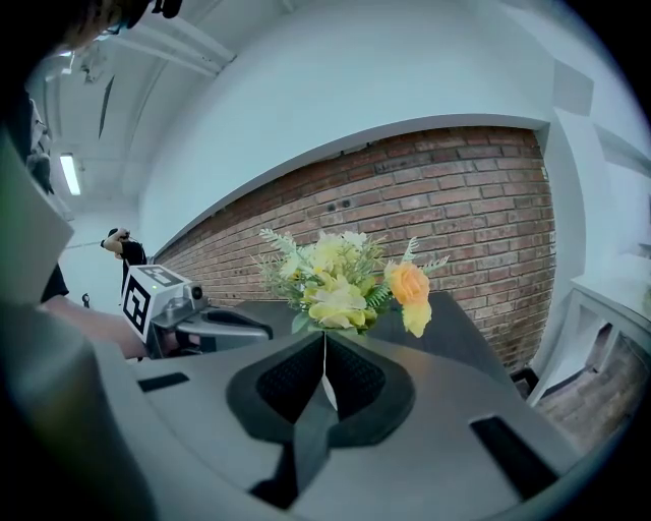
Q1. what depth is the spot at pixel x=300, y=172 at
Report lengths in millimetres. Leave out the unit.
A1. 712

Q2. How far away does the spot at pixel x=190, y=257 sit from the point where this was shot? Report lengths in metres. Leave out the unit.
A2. 1.305

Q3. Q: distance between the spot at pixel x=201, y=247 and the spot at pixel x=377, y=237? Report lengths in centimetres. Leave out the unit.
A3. 145.0

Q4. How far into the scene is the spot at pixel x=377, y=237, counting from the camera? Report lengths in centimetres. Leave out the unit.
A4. 63.7

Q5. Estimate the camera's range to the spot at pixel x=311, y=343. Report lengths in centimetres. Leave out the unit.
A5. 8.7

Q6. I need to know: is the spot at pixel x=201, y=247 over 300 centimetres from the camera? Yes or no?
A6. no

